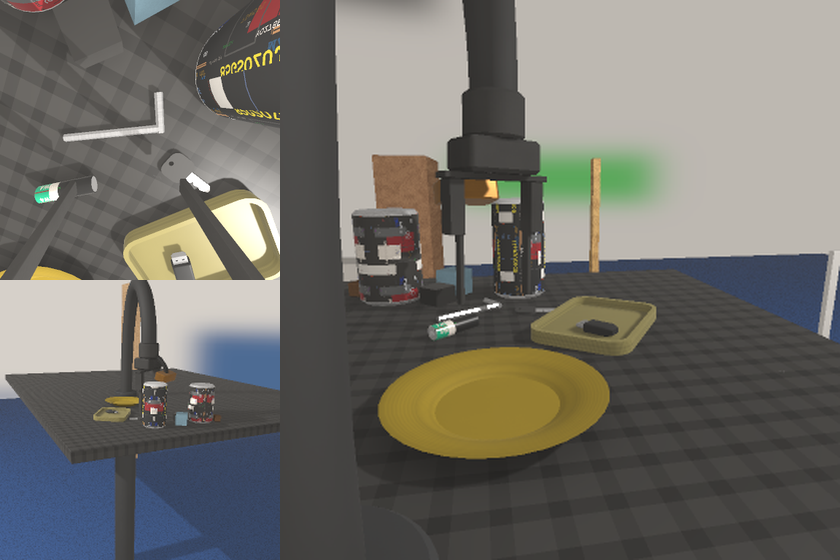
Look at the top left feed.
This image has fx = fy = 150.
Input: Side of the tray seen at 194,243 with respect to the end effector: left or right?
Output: right
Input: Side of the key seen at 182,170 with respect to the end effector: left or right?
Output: right
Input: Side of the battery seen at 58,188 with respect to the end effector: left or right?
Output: left
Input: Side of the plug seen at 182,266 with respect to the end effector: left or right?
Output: right
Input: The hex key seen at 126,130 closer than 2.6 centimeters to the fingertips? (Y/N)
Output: N
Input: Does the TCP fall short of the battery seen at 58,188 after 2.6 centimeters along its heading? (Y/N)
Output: N
